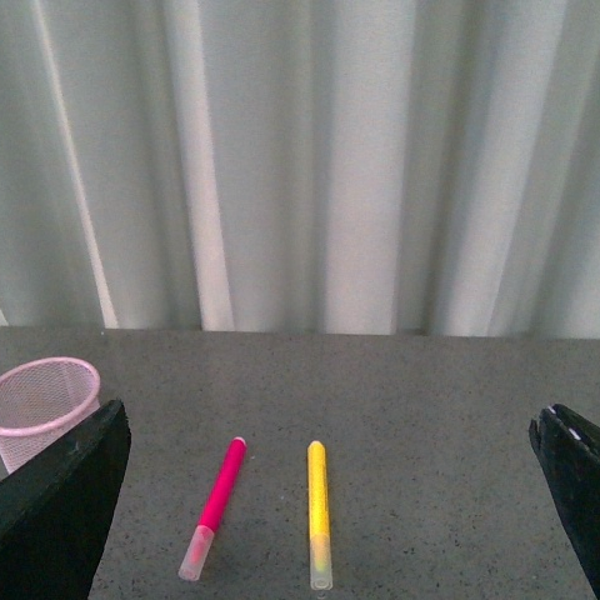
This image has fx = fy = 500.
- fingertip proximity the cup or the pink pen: pink pen
